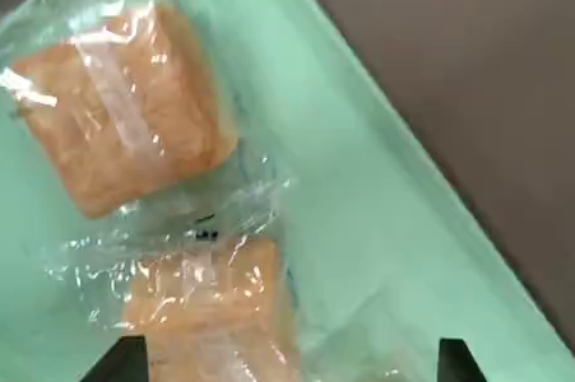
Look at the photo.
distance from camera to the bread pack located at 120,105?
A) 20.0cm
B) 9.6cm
A
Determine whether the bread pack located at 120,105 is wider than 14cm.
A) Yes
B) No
B
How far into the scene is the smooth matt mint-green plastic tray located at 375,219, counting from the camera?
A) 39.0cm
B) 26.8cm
B
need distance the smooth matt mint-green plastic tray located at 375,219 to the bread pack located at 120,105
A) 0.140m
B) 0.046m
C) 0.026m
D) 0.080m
A
